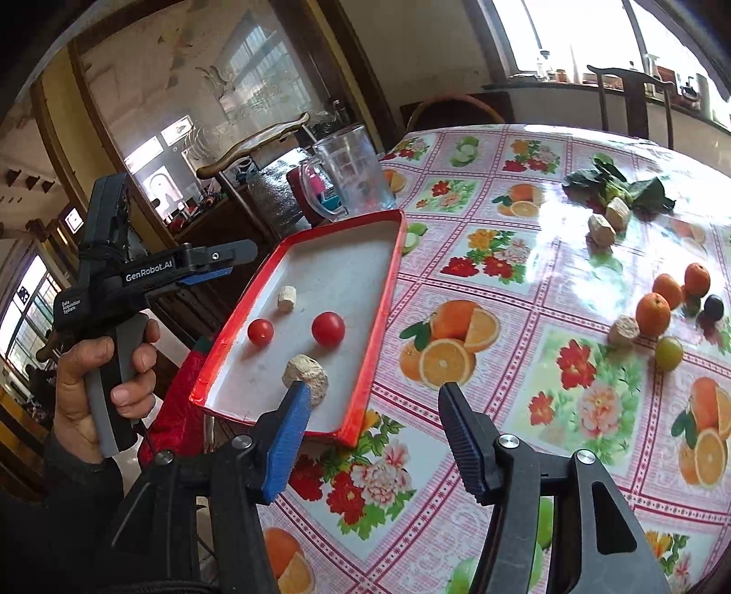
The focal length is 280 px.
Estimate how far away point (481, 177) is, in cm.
38.8
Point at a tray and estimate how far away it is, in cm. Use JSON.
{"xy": [341, 267], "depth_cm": 36.3}
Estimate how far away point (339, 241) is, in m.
0.408
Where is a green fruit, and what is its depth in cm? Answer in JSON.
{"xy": [547, 524], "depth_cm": 10.6}
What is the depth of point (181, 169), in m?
1.029
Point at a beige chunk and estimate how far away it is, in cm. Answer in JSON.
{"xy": [303, 368], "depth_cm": 21.8}
